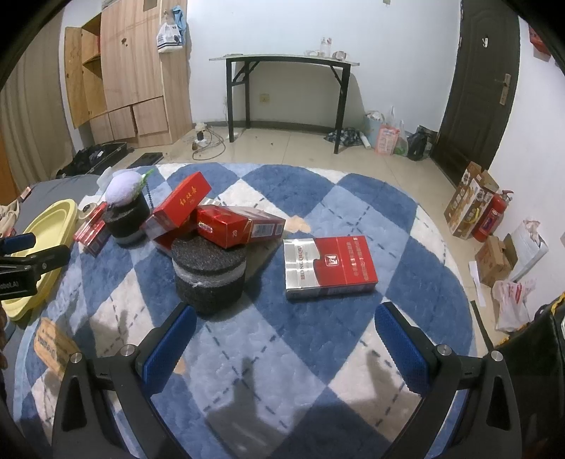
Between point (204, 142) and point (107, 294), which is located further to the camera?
point (204, 142)

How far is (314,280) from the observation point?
225mm

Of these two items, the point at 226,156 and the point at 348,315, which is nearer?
the point at 348,315

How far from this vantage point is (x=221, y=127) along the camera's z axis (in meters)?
2.018

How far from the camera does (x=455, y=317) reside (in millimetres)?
210

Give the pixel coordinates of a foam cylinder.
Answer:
(209,273)

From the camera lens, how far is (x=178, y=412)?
150 millimetres

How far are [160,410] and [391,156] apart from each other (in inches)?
88.16

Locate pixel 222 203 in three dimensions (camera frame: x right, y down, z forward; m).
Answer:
(-0.101, -0.065, 0.345)

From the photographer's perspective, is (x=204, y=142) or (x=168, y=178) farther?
(x=204, y=142)

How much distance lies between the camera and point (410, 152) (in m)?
1.783

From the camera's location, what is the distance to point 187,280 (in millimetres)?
189

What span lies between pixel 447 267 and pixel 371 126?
1988 millimetres

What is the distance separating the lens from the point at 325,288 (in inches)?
8.77

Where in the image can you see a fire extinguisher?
(491, 215)

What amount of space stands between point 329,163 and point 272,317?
1569 millimetres

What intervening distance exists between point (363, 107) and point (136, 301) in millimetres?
2299

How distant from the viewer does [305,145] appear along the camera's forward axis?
5.783ft

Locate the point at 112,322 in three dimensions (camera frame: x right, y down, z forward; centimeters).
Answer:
(-23.1, 10.7, 21.2)
